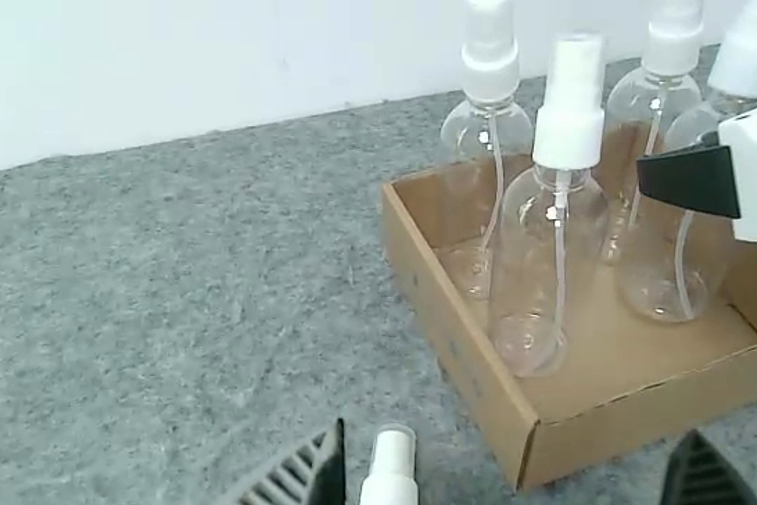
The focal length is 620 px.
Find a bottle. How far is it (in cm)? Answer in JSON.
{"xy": [552, 204], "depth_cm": 20.8}
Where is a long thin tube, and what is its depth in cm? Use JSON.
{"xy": [494, 132], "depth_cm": 24.1}
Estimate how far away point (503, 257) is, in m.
0.234
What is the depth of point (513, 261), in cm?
22.9
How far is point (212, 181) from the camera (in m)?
0.350
